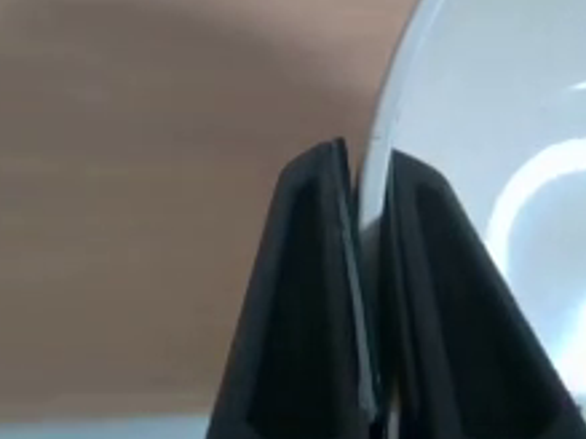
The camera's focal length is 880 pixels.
- How much distance separates the camera from the spot at (129, 28) (cm)?
- 21.8 centimetres
- How much distance separates the camera from the spot at (60, 20) (cm)?
- 21.1 centimetres
- how far is it the spot at (49, 255) to the spot at (330, 78)
I need it in cm.
- 8.6 centimetres
- Could you estimate how far the spot at (573, 20) is from the camera (cm)?
- 15.0 centimetres
- Say the depth of the spot at (485, 17). I need it in cm.
- 14.0 centimetres
- What's the difference between how far the spot at (330, 78) is and how far the spot at (49, 255) is from the camera (cm)?
- 3.1 centimetres
- Between the spot at (199, 92) and the spot at (60, 20), what's the distance (cm)?
- 3.8 centimetres
- Distance of the spot at (199, 92) from the lens (cm)?
- 21.3 centimetres
